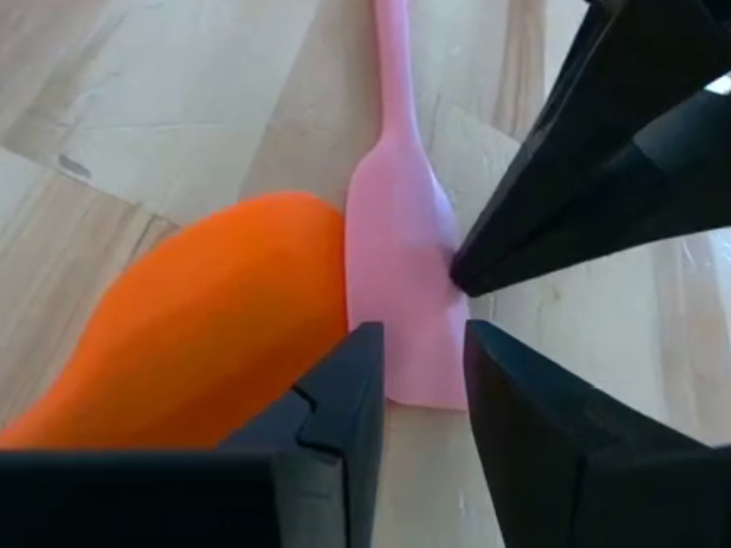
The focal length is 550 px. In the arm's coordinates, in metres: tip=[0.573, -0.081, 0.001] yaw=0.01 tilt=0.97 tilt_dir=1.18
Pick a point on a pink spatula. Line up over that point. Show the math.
Pink spatula: at (399, 263)
Where the gripper would land: (402, 359)
Gap right in the picture ~ -0.002 m
Gap up in the picture ~ 0.022 m
Picture right, in the arm's axes = (cos(yaw), sin(yaw)) = (cos(0.01), sin(0.01)) = (1.000, 0.010)
Picture up, in the arm's axes = (-sin(yaw), cos(yaw)) = (-0.010, 1.000)
Move = gap right * picture right + gap up * picture up = -0.002 * (1.000, 0.010) + 0.022 * (-0.010, 1.000) = (-0.002, 0.022) m
Goal = tip + move = (0.573, -0.081) + (-0.002, 0.022) = (0.571, -0.059) m
Length of the move = sqrt((-0.002)**2 + 0.022**2) = 0.022 m
Lined up before moving (within 0.02 m)? 0.022 >= 0.02, so no
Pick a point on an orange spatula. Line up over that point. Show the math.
Orange spatula: at (197, 338)
Where the gripper would land: (402, 359)
Gap right in the picture ~ -0.043 m
Gap up in the picture ~ -0.003 m
Picture right, in the arm's axes = (cos(yaw), sin(yaw)) = (cos(0.01), sin(0.01)) = (1.000, 0.010)
Picture up, in the arm's axes = (-sin(yaw), cos(yaw)) = (-0.010, 1.000)
Move = gap right * picture right + gap up * picture up = -0.043 * (1.000, 0.010) + (-0.003) * (-0.010, 1.000) = (-0.043, -0.003) m
Goal = tip + move = (0.573, -0.081) + (-0.043, -0.003) = (0.530, -0.084) m
Length of the move = sqrt((-0.043)**2 + (-0.003)**2) = 0.043 m
Lined up before moving (within 0.02 m)? 0.043 >= 0.02, so no
